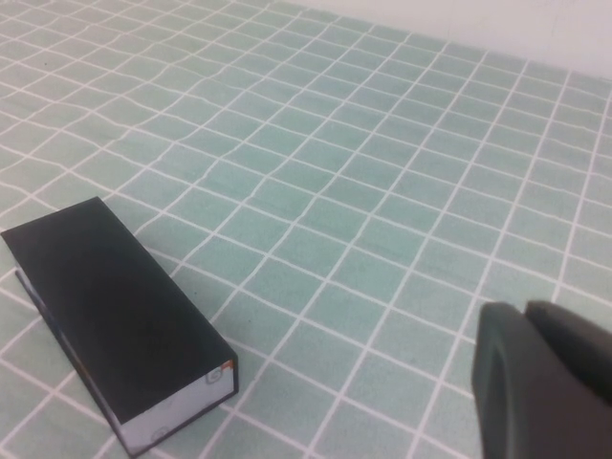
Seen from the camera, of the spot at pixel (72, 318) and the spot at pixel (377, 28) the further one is the spot at pixel (377, 28).
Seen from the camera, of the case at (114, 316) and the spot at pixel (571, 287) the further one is the spot at pixel (571, 287).
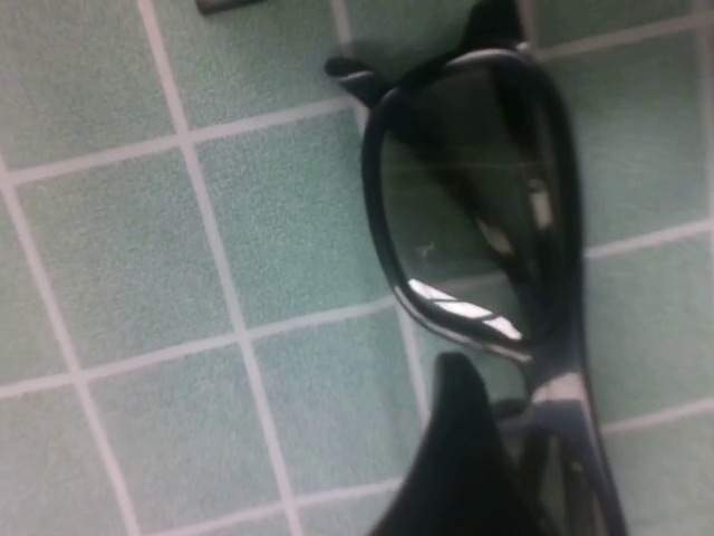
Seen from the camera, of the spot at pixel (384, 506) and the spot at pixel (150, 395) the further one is the spot at pixel (150, 395).
